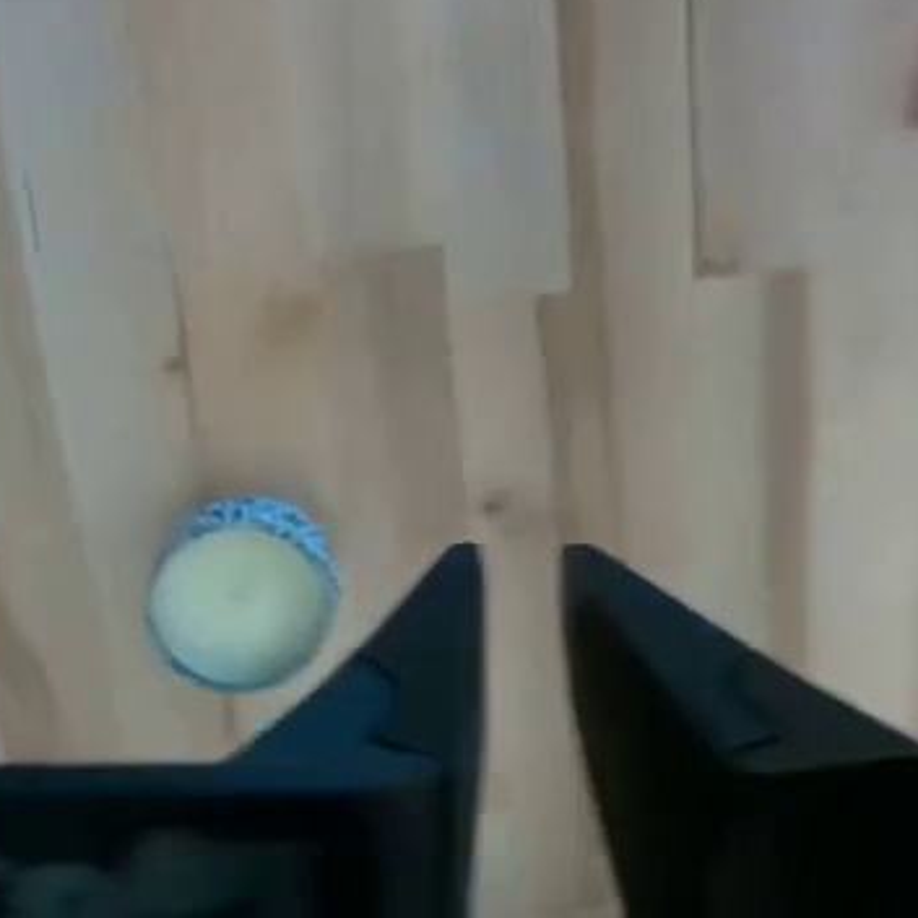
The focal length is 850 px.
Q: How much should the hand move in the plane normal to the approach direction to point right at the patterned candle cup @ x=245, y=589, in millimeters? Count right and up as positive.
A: (-86, -96)
